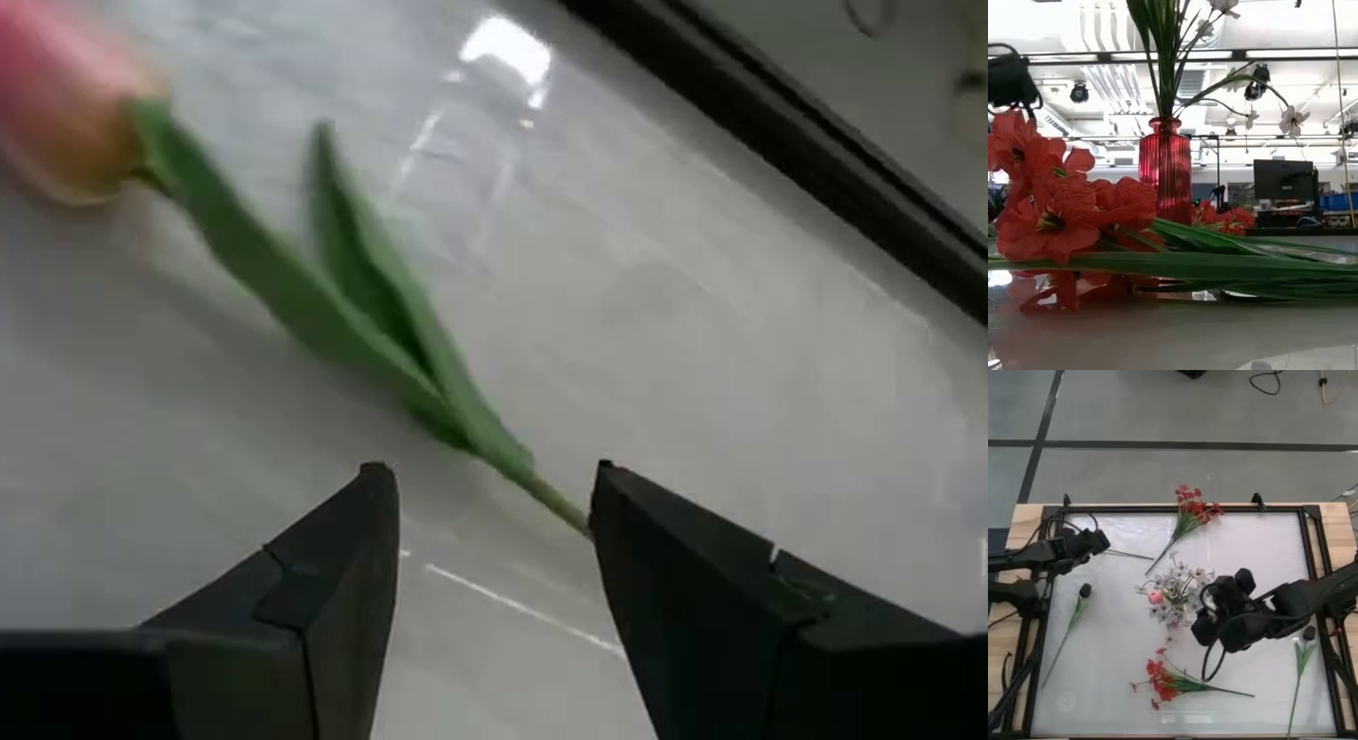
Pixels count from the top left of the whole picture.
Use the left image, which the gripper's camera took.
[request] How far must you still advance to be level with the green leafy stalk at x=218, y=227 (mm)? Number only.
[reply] 42
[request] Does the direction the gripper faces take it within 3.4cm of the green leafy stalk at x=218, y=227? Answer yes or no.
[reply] No
